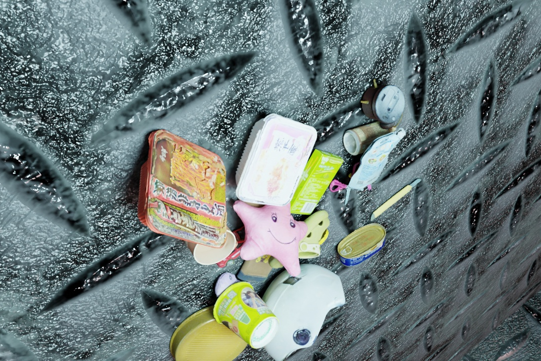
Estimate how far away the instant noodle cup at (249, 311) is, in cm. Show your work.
Edges: (221, 293), (275, 334)
True span ≈ 15.2 cm
Span in pixels = √((275 - 221)² + (334 - 293)²) = 68 px
Focal length ≈ 460 px
Depth = focal length × true span / span in pixels = 460 × 15.2 / 68 = 102.8 cm
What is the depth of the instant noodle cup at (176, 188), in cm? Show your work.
Edges: (180, 137), (181, 239)
True span ≈ 17.4 cm
Span in pixels = √((181 - 180)² + (239 - 137)²) = 102 px
Depth = focal length × true span / span in pixels = 460 × 17.4 / 102 = 78.5 cm
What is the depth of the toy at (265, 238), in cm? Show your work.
Edges: (289, 203), (289, 274)
True span ≈ 14.6 cm
Span in pixels = 274 - 203 = 71 px
Depth = focal length × true span / span in pixels = 460 × 14.6 / 71 = 94.6 cm
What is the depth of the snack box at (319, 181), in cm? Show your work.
Edges: (330, 152), (296, 214)
True span ≈ 15.8 cm
Span in pixels = √((330 - 296)² + (214 - 152)²) = 71 px
Depth = focal length × true span / span in pixels = 460 × 15.8 / 71 = 102.4 cm
